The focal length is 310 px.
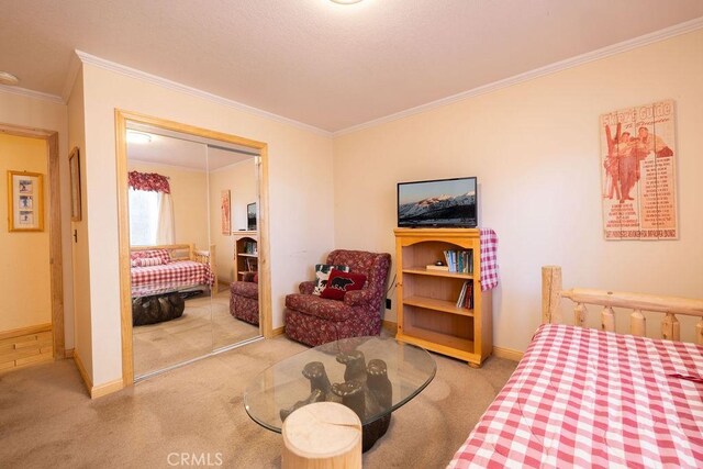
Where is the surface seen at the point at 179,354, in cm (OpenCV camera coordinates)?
(-160, 111, 285)

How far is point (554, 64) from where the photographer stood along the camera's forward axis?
2.42 m

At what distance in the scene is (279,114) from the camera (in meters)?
3.45

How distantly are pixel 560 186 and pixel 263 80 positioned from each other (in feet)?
8.63

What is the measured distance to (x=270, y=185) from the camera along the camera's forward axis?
342 centimetres

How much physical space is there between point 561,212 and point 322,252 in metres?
2.63

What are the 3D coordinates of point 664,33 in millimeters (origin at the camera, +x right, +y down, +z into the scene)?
(2070, -1331, 2025)

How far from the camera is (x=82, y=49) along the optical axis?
2.12m

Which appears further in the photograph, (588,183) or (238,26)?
(588,183)

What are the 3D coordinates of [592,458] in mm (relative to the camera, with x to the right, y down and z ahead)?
(579, 538, 734)

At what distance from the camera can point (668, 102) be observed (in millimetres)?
2047

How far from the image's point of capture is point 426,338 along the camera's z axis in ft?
9.73

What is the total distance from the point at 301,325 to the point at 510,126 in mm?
2744

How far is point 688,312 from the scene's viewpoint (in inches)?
54.2

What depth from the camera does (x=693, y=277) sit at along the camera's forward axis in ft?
6.57

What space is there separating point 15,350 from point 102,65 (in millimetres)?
2913

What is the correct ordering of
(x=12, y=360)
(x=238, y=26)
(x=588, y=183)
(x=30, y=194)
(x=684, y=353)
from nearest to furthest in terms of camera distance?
(x=684, y=353) < (x=238, y=26) < (x=588, y=183) < (x=12, y=360) < (x=30, y=194)

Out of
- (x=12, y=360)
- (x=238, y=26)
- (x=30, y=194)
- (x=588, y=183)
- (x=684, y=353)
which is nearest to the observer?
(x=684, y=353)

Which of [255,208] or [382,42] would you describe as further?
[255,208]

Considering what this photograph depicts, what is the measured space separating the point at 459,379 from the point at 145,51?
3.37 metres

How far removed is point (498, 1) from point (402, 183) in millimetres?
1658

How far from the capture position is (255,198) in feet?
11.1

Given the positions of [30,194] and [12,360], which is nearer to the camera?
[12,360]
